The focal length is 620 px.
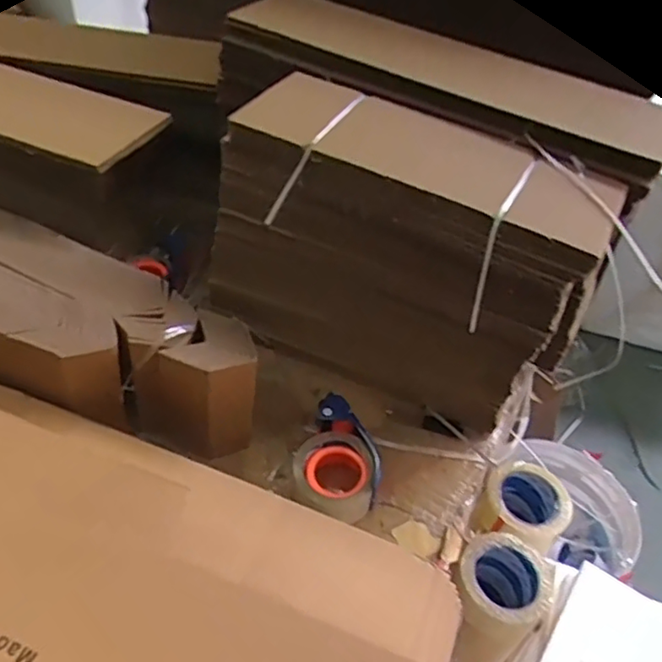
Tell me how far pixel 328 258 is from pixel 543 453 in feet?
3.153

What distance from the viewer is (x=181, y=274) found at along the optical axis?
3.426ft

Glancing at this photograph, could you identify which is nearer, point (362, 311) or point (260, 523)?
point (260, 523)

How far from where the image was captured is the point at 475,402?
35.64 inches

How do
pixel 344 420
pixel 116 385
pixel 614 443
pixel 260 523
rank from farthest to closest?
pixel 614 443, pixel 344 420, pixel 116 385, pixel 260 523

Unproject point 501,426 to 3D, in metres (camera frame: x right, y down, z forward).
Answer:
(0.263, 0.148, 0.962)

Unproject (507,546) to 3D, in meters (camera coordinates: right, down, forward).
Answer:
(0.232, 0.283, 0.818)

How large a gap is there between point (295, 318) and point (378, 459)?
0.237 m

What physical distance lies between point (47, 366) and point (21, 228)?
10.26 inches

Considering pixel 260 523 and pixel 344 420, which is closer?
pixel 260 523

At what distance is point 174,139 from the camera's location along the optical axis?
95.8 cm

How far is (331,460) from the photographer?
79.2cm

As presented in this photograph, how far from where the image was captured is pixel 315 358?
3.077 feet

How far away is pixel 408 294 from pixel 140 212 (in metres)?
0.492

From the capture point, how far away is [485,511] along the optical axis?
2.829 feet

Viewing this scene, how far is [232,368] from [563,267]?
15.18 inches

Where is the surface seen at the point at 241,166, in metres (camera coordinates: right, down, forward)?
(-0.112, -0.205, 0.777)

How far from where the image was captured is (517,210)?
0.874 metres

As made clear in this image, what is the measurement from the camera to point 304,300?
86.7cm

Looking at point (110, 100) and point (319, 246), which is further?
point (110, 100)

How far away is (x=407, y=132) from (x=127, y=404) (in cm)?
49.3

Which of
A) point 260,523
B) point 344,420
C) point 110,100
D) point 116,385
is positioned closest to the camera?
point 260,523

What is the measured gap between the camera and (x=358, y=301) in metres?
0.827
